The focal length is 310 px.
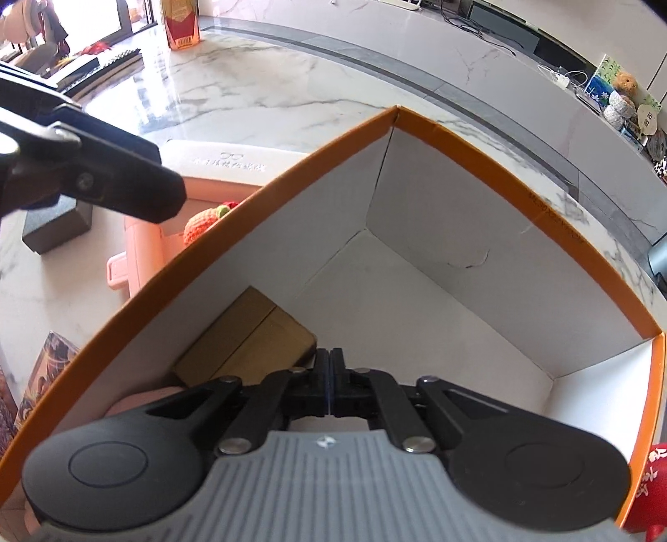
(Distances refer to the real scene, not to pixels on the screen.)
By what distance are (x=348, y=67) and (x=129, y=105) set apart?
0.33 meters

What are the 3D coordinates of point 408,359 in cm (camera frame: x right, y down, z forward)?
(5.0, 5.9, 20.2)

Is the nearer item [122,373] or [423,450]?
[423,450]

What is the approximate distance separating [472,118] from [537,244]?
4.197ft

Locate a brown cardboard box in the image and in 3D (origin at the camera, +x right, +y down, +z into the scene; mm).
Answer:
(249, 340), at (-38, 32, 138)

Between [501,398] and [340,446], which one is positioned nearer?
[340,446]

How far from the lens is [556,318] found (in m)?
0.17

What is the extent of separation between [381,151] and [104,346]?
6.58 inches

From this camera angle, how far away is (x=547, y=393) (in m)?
0.20

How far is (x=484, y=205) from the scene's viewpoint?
0.519 feet

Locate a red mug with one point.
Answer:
[650,492]

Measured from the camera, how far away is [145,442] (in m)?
0.05

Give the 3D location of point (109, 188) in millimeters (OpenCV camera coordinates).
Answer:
(-56, -21, 62)

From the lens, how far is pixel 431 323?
0.22m

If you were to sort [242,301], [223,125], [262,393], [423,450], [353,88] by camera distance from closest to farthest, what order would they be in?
[423,450], [262,393], [242,301], [223,125], [353,88]

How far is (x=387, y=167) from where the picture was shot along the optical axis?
0.614 feet

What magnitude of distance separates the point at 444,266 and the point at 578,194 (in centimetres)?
131.8

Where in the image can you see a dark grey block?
(57, 222)

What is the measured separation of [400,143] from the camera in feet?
0.55

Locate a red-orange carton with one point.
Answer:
[180, 20]

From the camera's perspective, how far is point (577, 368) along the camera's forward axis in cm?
17.4
